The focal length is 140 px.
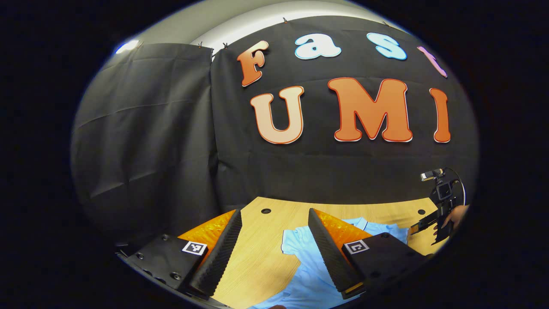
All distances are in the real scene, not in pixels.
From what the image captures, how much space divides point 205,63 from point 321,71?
800mm

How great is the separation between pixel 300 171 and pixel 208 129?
625mm

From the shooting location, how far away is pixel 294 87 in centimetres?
57.8

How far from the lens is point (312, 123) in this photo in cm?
59.3

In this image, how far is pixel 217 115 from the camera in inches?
30.96

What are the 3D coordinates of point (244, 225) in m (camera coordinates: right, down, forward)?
(-0.139, 0.359, 0.558)

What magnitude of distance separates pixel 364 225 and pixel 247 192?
2.384ft

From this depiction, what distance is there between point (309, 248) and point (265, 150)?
23.35 inches

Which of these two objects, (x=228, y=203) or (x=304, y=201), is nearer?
(x=304, y=201)

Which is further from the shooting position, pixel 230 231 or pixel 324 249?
pixel 230 231

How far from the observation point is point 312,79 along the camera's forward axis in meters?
0.525

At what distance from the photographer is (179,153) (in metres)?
0.628

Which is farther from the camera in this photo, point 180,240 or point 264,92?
point 264,92

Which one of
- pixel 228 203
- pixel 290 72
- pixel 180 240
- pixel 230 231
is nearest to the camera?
pixel 180 240

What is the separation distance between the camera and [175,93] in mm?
552

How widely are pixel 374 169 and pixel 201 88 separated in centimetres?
110.6

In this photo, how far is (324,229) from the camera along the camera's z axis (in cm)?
9.9

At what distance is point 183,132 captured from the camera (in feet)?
2.102

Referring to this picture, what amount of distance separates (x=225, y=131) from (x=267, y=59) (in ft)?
1.870

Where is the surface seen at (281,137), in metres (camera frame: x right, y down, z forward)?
(0.035, -0.114, 0.684)

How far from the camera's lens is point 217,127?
0.802 m

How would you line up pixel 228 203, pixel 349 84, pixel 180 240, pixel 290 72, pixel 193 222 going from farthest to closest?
pixel 228 203
pixel 193 222
pixel 290 72
pixel 349 84
pixel 180 240

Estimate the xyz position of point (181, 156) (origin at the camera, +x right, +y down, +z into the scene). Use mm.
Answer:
(-515, -7, 638)
